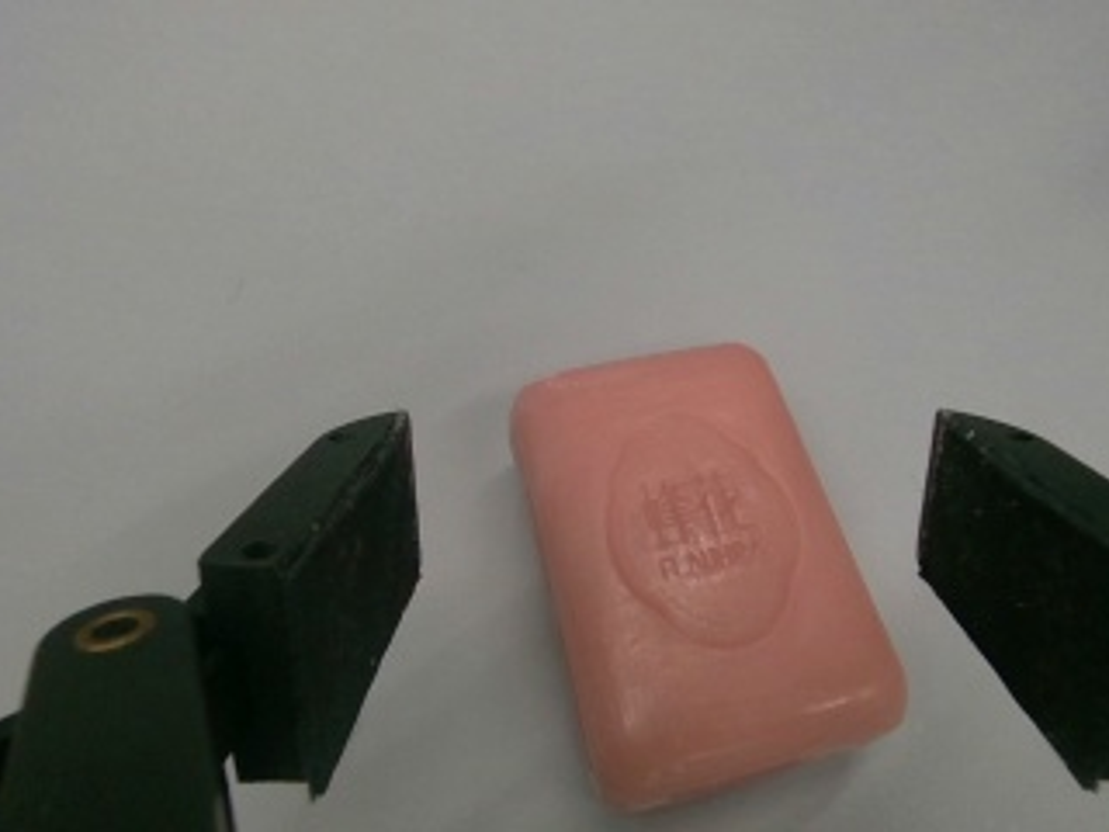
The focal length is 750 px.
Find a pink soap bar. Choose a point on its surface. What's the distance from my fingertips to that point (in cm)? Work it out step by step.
Where the fingertips would meet: pixel (661, 459), depth ≈ 11.2 cm
Pink soap bar: pixel (736, 674), depth ≈ 11.6 cm
Forward = object depth - fingertip depth = 11.6 - 11.2 = 0.4 cm
Right of the fingertips ≈ 1.2 cm
Down from the fingertips ≈ 3.4 cm
Straight-line distance = √(forward² + right² + down²) = √(0.4² + 1.2² + 3.4²) = 3.6 cm
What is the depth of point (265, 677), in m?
0.07
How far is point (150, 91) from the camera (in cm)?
22.0
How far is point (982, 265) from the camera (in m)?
0.20
